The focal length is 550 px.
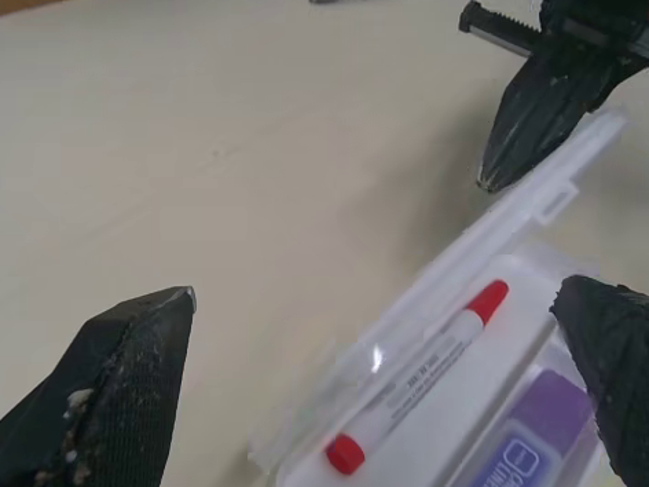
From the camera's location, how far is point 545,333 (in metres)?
0.262

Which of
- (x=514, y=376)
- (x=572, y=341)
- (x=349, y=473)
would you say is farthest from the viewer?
(x=514, y=376)

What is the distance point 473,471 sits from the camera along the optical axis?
0.677ft

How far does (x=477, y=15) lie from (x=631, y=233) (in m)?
0.171

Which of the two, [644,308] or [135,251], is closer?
[644,308]

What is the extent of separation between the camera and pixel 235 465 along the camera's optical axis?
19.7 cm

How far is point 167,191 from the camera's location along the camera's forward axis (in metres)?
0.300

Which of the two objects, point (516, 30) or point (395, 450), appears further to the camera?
point (516, 30)

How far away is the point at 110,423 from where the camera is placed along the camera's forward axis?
6.5 centimetres

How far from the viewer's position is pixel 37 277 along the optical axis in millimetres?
246

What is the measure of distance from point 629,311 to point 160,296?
76 millimetres

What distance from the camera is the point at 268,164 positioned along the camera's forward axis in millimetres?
331

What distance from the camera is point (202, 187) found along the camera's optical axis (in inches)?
12.05

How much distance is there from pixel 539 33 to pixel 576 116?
0.050 m

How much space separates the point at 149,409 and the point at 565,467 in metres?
0.194

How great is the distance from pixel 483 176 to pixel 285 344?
0.115 meters

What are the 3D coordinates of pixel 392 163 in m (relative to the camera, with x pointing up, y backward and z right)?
(0.051, -0.350, 0.043)

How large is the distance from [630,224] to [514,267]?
112 millimetres

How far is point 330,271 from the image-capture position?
0.271 m

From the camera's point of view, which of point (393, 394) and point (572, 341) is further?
point (393, 394)

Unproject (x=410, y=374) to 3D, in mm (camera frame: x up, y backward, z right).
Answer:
(-56, -232, 37)

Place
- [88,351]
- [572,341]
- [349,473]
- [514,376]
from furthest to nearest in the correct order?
[514,376], [349,473], [572,341], [88,351]

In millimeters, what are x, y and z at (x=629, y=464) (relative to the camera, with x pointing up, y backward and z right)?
(-32, -78, 44)
